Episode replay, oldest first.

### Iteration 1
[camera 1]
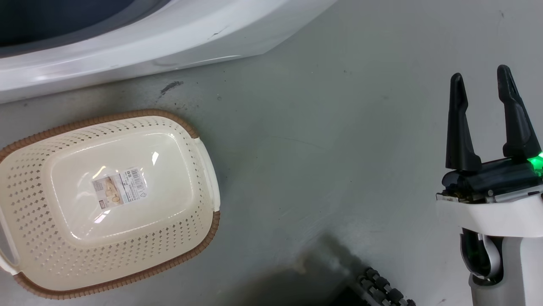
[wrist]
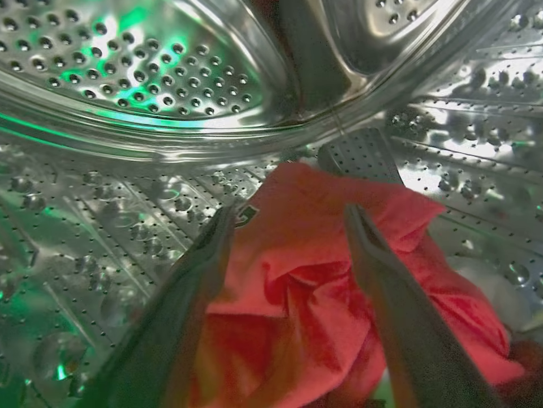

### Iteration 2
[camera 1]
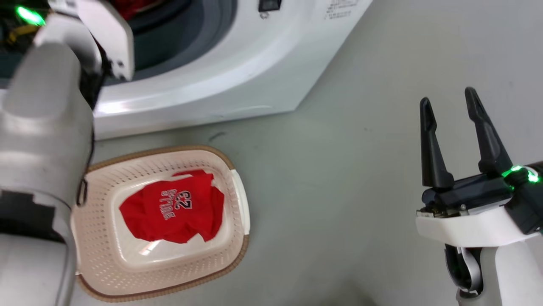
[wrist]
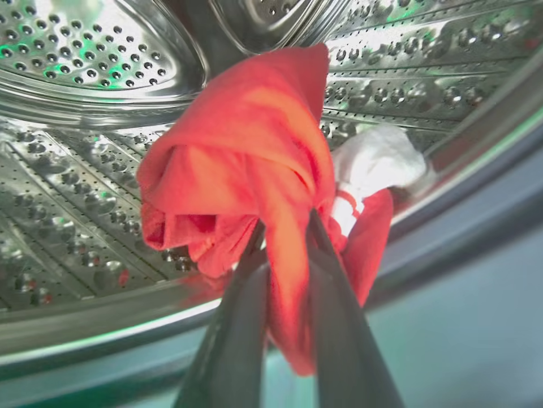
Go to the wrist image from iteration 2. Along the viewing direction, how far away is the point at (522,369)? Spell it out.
nine centimetres

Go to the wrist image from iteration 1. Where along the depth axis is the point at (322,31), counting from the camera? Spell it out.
twenty-four centimetres

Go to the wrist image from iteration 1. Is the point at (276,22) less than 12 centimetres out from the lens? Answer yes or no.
no

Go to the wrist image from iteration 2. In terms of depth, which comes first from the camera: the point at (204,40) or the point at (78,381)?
the point at (78,381)

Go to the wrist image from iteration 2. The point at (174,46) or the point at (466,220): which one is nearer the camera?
the point at (466,220)

